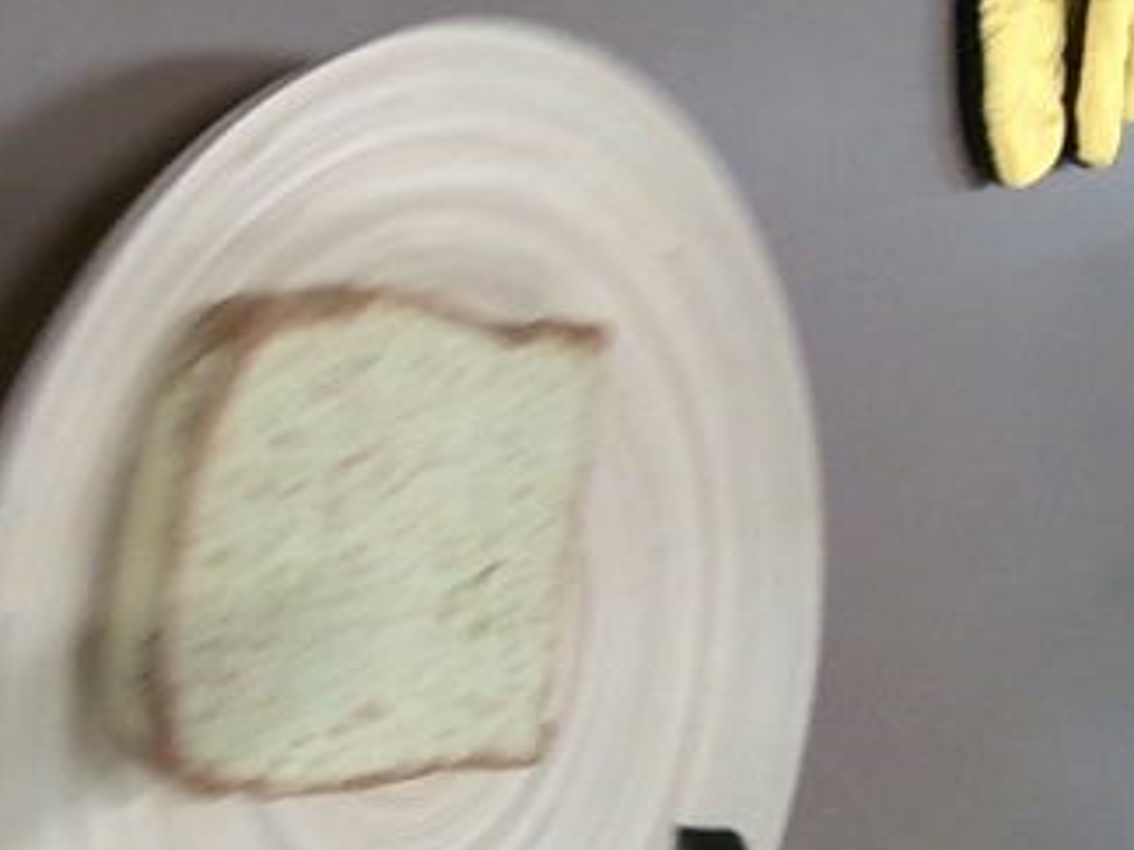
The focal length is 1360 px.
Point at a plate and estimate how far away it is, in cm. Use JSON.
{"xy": [649, 323], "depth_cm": 38.5}
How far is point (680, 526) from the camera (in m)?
0.411
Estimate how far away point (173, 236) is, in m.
0.250
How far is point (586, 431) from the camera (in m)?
0.348
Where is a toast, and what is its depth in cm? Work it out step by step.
Location: (362, 547)
Edge pixels: (309, 793), (380, 291)
Span in pixels = √((380 − 309)² + (793 − 291)²) = 507 px
True span ≈ 10.8 cm
Depth = focal length × true span / span in pixels = 1360 × 10.8 / 507 = 29.0 cm
